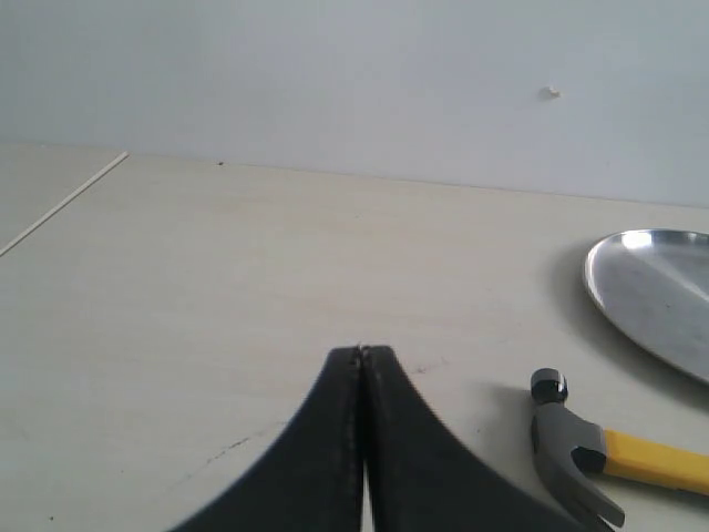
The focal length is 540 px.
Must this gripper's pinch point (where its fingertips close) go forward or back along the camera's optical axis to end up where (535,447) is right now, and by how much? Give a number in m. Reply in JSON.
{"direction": "forward", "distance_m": 0.212}

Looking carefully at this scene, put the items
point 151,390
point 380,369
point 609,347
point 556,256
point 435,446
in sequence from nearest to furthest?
point 435,446 → point 380,369 → point 151,390 → point 609,347 → point 556,256

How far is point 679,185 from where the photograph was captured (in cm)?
66.1

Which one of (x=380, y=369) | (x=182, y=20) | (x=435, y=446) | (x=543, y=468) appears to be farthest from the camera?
(x=182, y=20)

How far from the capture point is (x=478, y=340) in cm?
42.9

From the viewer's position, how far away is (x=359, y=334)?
42.8cm

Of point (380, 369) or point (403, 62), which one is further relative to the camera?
point (403, 62)

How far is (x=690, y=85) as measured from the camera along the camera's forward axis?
59.6 centimetres

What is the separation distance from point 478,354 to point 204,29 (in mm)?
461

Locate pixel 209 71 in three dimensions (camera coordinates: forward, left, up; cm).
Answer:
(64.2, 16.7, 19.9)

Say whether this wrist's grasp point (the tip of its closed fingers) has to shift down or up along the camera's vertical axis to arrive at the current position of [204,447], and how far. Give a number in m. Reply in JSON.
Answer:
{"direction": "down", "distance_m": 0.092}

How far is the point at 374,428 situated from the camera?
3.40 inches

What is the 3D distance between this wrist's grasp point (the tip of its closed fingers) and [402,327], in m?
0.323

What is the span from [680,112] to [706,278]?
201 mm

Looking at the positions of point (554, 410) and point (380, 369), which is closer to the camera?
point (380, 369)

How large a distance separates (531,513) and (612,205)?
2.206 ft

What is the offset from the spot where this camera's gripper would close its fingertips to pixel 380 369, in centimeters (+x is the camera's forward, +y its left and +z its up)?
(-1.6, -0.4, 0.8)

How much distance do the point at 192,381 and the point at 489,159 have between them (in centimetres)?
44.7

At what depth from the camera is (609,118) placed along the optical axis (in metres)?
0.624

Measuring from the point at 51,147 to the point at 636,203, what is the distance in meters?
0.740

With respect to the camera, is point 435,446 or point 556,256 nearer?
point 435,446

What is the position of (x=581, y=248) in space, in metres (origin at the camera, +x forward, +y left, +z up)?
(0.566, -0.236, -0.008)

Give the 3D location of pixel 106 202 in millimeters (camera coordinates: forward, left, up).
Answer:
(594, 266, 42)

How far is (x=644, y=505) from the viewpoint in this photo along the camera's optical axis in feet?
1.024

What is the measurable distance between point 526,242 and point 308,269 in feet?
0.769

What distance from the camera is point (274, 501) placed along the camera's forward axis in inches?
2.52

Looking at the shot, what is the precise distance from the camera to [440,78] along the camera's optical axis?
618mm
